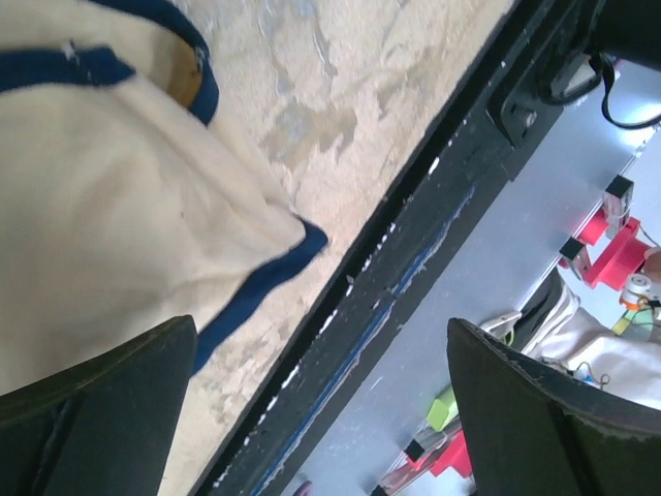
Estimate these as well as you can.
What's the length of the vector from the underwear at (x=54, y=228) to the spot at pixel (x=440, y=304), in centimetres? Roughly is fine. Answer: 33 cm
The spot at pixel (x=473, y=167) and the underwear at (x=54, y=228): which of them is farther from the lens? Answer: the spot at pixel (x=473, y=167)
Compute the depth of the spot at pixel (x=175, y=256) in camera coordinates. Answer in centimetres. Roughly is fine. Answer: 16 cm
Guess how far the spot at pixel (x=112, y=58) is from the lens. Answer in centimetres. Roughly is fine. Answer: 10 cm
Who is nearer to the camera, the spot at pixel (x=115, y=423) or the spot at pixel (x=440, y=304)? Answer: the spot at pixel (x=115, y=423)
please estimate depth for the spot at pixel (x=281, y=254)
Answer in centimetres. Roughly is fine. Answer: 16 cm
How distant is the spot at pixel (x=175, y=256) from the spot at pixel (x=112, y=58), in centimetres? Roughly is fine. Answer: 8 cm
distance from camera to the spot at pixel (x=87, y=216), in centimetres? Roughly is fine. Answer: 13 cm
